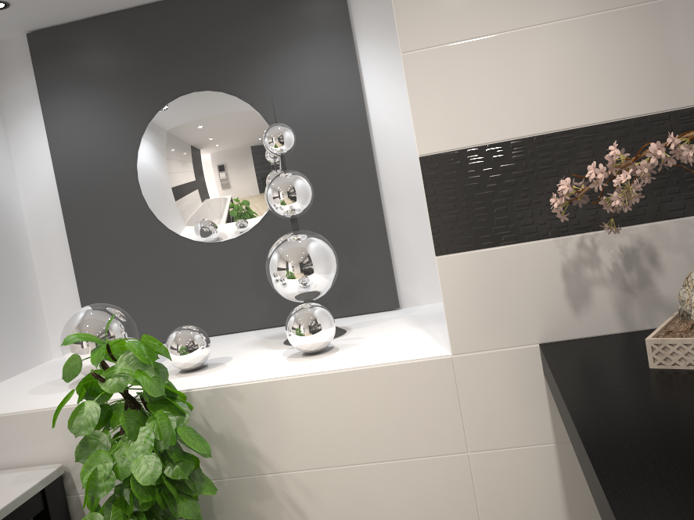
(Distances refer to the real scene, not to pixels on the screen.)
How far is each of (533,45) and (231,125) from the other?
1.36 metres

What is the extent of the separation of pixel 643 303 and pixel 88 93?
7.51ft

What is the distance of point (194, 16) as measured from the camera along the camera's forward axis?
277 cm

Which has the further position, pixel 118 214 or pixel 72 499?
pixel 118 214

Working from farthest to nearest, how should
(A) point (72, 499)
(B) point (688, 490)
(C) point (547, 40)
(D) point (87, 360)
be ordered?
(D) point (87, 360), (A) point (72, 499), (C) point (547, 40), (B) point (688, 490)

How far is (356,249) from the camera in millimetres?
2778

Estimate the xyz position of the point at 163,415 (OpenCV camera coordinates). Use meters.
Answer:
(-0.47, 0.40, 1.81)

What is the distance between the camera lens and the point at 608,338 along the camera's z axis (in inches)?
71.5

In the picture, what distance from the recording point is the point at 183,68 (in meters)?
2.81

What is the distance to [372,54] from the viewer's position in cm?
270

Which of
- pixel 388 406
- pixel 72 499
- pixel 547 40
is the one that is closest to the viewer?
pixel 547 40

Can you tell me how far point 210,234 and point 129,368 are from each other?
1.12 meters

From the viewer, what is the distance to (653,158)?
60.3 inches

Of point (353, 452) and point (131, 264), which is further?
point (131, 264)

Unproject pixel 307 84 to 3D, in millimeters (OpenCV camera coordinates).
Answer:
(-158, -698, 2732)

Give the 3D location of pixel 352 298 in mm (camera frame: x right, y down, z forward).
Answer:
(22, 154, 2805)

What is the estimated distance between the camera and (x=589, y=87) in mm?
1788

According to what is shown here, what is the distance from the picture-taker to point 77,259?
9.80 ft

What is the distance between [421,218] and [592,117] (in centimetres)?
103

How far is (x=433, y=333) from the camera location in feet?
7.35

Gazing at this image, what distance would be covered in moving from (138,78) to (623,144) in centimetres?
195

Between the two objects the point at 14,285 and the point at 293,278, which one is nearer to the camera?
the point at 293,278

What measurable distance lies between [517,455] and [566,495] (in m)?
0.17
